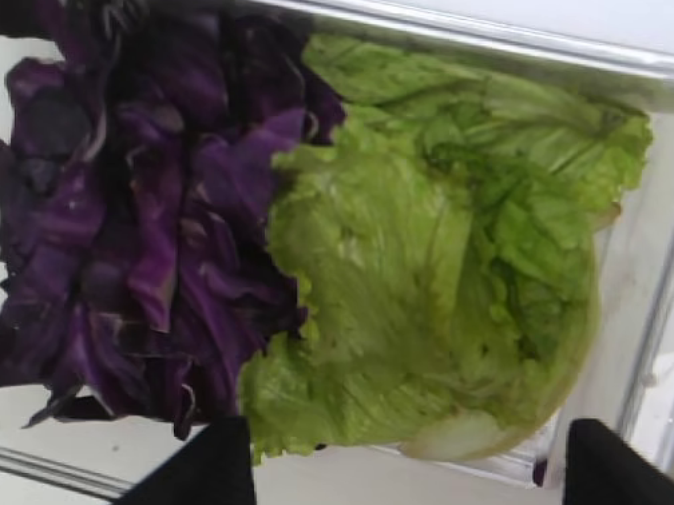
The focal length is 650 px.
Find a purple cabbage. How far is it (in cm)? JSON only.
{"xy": [134, 182], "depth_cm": 17.9}
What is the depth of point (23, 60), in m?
0.185
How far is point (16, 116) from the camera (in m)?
0.184
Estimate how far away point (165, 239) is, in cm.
18.9
